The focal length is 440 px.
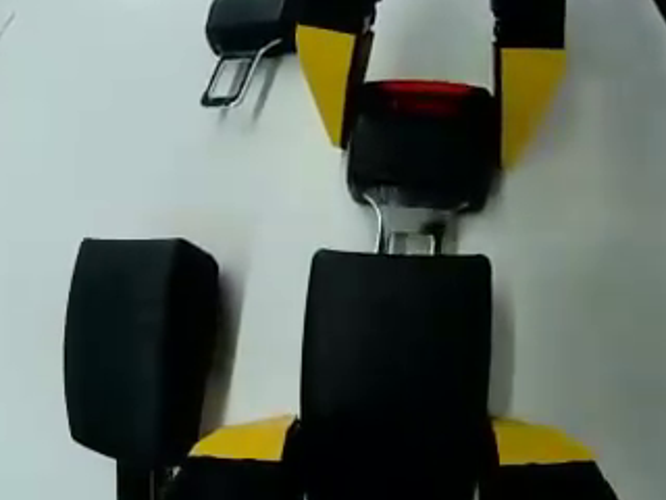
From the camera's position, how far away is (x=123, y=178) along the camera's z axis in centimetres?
19.5

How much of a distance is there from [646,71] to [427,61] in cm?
11.3

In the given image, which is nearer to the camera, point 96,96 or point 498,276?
point 498,276

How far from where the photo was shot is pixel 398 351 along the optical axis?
0.106m

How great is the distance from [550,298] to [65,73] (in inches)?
12.15

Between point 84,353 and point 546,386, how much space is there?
6.11 inches

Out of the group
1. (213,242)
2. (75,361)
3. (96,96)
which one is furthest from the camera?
(96,96)

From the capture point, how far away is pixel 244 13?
19.4 centimetres

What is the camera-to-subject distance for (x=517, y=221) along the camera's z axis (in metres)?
0.152

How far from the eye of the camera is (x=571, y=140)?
160 millimetres

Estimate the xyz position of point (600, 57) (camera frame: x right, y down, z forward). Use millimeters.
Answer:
(130, -93, 173)

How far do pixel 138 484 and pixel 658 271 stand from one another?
204 mm

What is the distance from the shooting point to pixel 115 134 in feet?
0.680

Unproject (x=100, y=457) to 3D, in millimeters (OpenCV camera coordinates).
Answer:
(-95, 85, 148)

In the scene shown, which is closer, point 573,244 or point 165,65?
point 573,244

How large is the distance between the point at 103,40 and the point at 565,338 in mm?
314

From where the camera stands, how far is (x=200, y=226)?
0.577ft

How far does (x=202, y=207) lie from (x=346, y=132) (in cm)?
6.7

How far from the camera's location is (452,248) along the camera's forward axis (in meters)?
0.153

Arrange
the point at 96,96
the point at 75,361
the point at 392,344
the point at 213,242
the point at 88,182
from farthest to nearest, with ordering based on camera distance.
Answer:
1. the point at 96,96
2. the point at 88,182
3. the point at 213,242
4. the point at 75,361
5. the point at 392,344

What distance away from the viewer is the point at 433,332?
10.5 cm

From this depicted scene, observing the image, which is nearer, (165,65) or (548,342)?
(548,342)

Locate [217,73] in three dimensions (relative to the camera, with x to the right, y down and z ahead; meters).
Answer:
(-0.059, -0.085, 0.200)
